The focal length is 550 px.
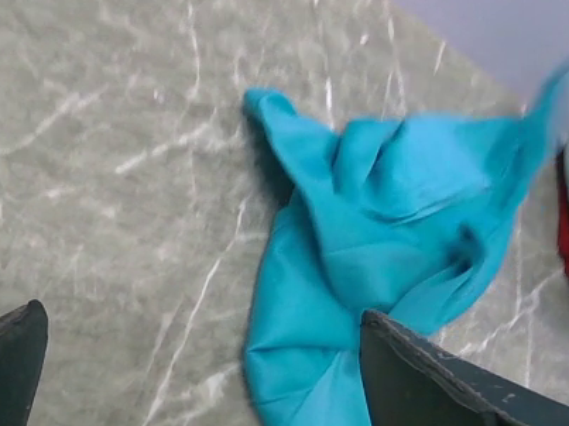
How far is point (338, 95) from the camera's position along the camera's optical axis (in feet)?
1.545

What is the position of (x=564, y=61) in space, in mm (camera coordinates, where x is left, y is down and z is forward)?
(-309, -168, 665)

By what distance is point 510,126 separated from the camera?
510 mm

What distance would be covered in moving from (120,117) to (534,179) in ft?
1.639

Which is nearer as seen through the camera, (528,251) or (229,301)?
(229,301)

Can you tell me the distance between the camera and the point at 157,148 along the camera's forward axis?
0.329 m

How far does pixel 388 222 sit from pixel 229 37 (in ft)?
0.584

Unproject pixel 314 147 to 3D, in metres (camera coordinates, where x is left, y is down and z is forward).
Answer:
(-0.018, -0.042, 0.370)

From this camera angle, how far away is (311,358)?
1.054ft

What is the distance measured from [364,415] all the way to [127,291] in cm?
17.1

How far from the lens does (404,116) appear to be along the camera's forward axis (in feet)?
1.725

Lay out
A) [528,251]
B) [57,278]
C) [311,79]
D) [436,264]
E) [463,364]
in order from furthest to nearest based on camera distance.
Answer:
1. [528,251]
2. [311,79]
3. [436,264]
4. [57,278]
5. [463,364]

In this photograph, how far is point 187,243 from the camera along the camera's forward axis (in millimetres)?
316

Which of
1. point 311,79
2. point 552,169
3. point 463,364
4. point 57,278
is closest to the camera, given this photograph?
point 463,364

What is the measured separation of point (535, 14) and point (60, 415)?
60.1 centimetres

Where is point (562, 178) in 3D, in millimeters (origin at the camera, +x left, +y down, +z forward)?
(-330, -40, 703)

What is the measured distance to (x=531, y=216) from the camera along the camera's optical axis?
0.612 meters

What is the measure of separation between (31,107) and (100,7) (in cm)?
9.5

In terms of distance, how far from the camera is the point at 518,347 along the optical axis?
1.633 feet

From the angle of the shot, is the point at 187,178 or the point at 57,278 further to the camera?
the point at 187,178

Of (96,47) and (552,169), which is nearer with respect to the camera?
(96,47)

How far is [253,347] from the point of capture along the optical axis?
0.301m

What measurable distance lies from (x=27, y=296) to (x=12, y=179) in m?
0.061
